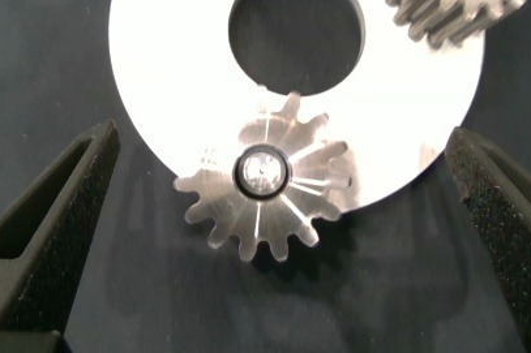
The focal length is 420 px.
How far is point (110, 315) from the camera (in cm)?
15.9
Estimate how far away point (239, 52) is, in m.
0.17
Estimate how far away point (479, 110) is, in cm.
16.4
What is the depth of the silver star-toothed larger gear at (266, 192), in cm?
11.9
